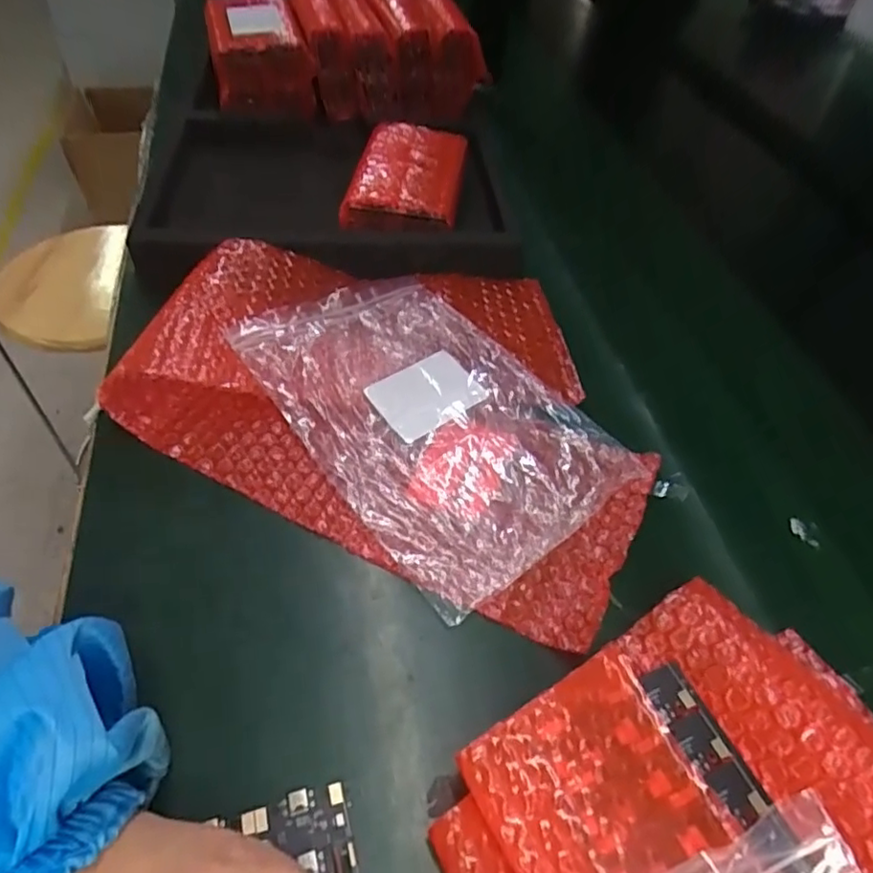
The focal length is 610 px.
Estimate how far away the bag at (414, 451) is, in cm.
38.5
